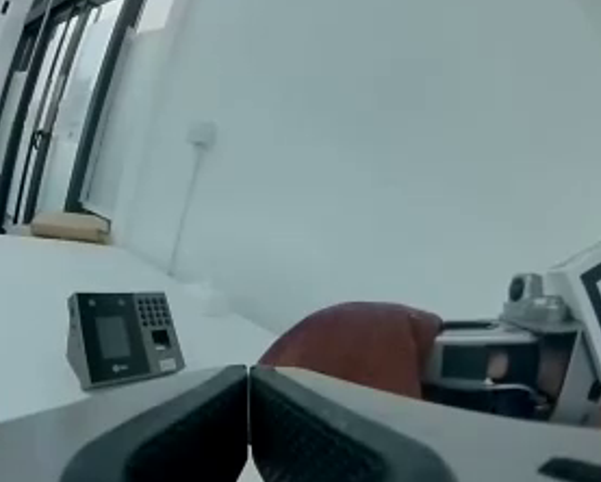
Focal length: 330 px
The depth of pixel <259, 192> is 36.7 in.
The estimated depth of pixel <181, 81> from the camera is 43.0 in.
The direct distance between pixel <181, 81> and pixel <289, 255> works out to 31.3 in.
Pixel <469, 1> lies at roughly 27.2 in from the camera.
